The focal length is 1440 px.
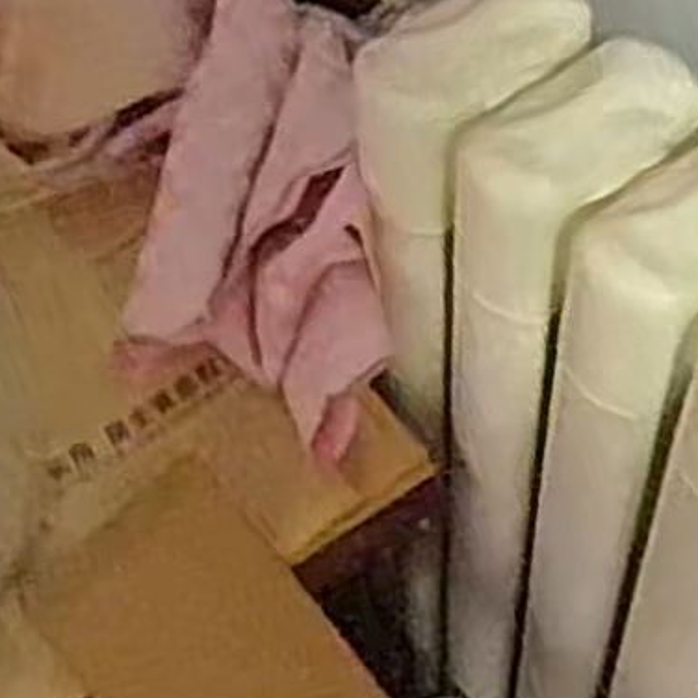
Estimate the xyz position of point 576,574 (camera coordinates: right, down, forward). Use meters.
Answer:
(0.102, 0.102, 0.644)

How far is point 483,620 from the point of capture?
0.789 m

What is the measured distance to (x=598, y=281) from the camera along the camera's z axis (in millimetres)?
489

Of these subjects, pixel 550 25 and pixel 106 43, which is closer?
pixel 550 25

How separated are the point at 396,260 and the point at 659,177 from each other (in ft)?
0.408

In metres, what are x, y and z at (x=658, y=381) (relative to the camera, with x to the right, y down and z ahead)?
(0.108, 0.011, 0.501)

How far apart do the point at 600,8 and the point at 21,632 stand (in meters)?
0.361

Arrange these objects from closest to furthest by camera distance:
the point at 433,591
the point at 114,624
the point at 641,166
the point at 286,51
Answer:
the point at 641,166 < the point at 114,624 < the point at 286,51 < the point at 433,591

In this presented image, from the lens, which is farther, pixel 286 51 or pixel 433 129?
pixel 286 51

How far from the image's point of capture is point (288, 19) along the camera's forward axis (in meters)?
0.720

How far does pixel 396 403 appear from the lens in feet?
2.176

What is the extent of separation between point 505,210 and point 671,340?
0.080 metres

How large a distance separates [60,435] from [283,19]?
0.231 m

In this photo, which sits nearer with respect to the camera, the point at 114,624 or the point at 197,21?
the point at 114,624

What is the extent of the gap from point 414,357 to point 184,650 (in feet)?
0.530

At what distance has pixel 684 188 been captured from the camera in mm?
506

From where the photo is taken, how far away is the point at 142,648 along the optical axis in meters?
0.602

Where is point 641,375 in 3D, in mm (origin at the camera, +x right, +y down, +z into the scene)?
(102, 9, 503)

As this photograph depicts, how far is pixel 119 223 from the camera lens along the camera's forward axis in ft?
2.429

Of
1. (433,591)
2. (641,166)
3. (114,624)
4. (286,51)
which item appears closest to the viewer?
(641,166)

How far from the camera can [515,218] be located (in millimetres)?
525

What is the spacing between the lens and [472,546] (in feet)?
2.431

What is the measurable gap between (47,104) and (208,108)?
8.6 centimetres
